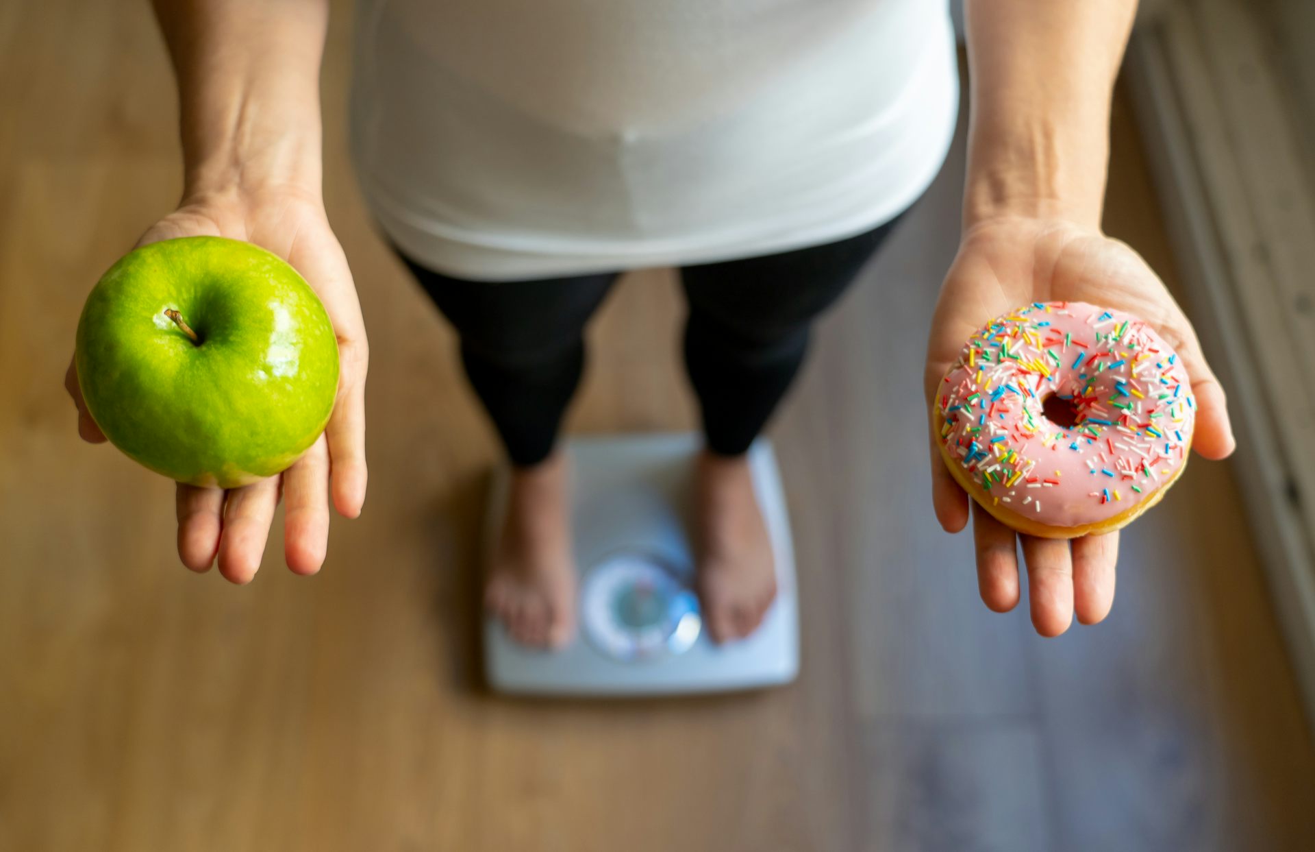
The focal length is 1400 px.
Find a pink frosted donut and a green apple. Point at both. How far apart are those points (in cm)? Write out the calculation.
Pink frosted donut: pixel (1067, 417), depth ≈ 51.7 cm
Green apple: pixel (208, 361), depth ≈ 44.7 cm
Offset across the image ≈ 29.4 cm
Depth offset = 51.7 - 44.7 = 7.0 cm
Distance = sqrt(offset across the image^2 + depth offset^2) = sqrt(29.4^2 + 7.0^2) = 30.2 cm
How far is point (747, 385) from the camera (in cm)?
67.1
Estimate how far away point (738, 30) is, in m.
0.464
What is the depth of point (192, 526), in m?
0.462
